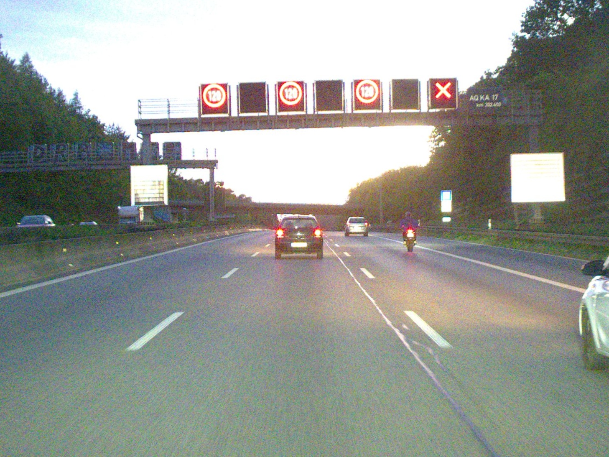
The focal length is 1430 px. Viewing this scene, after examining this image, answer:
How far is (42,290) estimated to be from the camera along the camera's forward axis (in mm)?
27906

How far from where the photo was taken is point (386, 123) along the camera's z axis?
236 ft

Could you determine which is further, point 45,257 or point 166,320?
point 45,257

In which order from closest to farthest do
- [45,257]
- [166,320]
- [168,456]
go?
[168,456]
[166,320]
[45,257]

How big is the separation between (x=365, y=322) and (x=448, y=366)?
18.0ft

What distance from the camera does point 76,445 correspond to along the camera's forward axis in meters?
9.50

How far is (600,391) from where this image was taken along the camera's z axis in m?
12.2

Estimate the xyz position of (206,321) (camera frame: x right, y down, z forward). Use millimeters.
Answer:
(-1383, 1296, 20184)

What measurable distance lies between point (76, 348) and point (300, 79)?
56.1 m

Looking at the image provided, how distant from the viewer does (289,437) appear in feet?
32.2

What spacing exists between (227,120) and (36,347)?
55959 mm

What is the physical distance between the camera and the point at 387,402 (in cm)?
1160

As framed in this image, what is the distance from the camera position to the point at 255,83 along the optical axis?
234 ft

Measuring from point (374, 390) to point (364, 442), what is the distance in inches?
107

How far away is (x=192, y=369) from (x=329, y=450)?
486 cm

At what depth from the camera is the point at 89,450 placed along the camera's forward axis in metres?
9.22

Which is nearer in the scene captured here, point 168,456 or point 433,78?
point 168,456

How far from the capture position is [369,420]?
34.7 ft

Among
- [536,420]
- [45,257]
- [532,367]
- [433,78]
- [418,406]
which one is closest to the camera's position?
[536,420]

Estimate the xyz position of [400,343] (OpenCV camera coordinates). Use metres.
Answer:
(1.13, 1.35, 16.86)

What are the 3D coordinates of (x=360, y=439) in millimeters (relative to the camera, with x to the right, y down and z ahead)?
(383, 1420, 9696)

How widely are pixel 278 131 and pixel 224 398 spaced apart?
5999 cm

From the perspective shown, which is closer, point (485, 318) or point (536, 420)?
point (536, 420)
